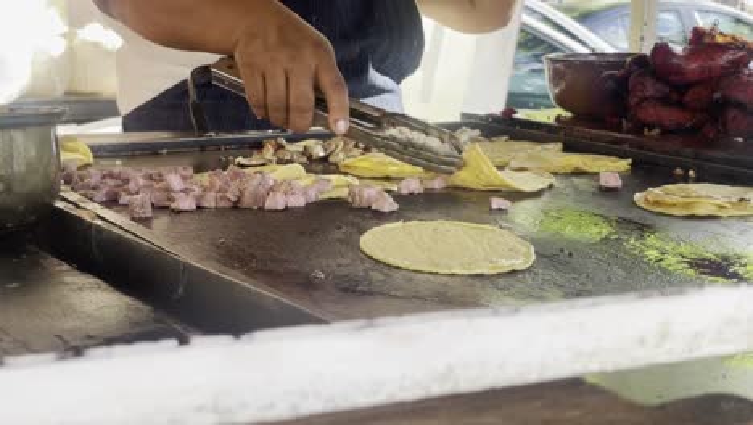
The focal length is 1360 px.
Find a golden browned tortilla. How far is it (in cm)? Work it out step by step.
Location: (448, 248)
Opposite edges: (361, 242), (534, 255)
Size in pixels = √((534 - 361)² + (255 - 242)²) = 173 px
Physical size ≈ 14.1 cm
Depth = focal length · physical size / size in pixels = 1360 · 14.1 / 173 = 110.8 cm
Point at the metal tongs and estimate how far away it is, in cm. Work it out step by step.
Location: (375, 129)
Opposite edges: (211, 68), (462, 161)
Size in pixels = √((462 - 211)² + (161 - 68)²) = 268 px
Physical size ≈ 25.6 cm
Depth = focal length · physical size / size in pixels = 1360 · 25.6 / 268 = 129.9 cm
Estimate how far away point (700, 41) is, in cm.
166.7
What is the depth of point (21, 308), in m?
1.008
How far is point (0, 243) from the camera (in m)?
1.153
